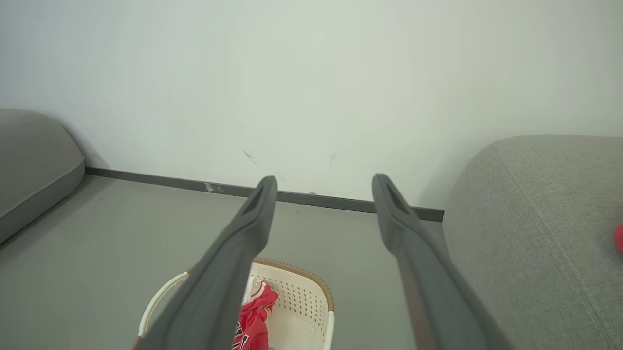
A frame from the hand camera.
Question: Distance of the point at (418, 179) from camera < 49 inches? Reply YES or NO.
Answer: YES

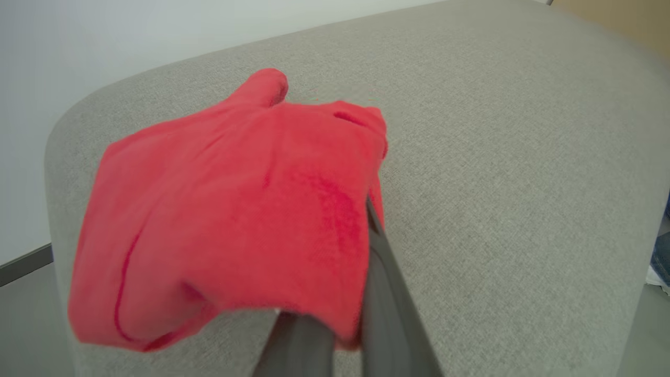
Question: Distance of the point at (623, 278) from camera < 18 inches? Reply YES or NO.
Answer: YES

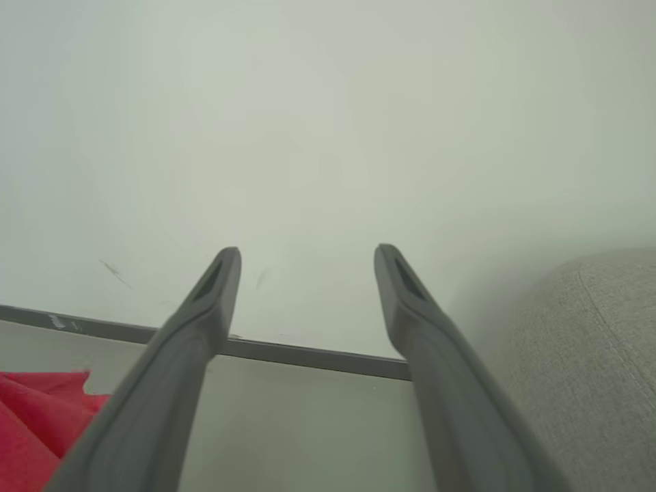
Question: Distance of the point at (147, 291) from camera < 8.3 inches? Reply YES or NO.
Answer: NO

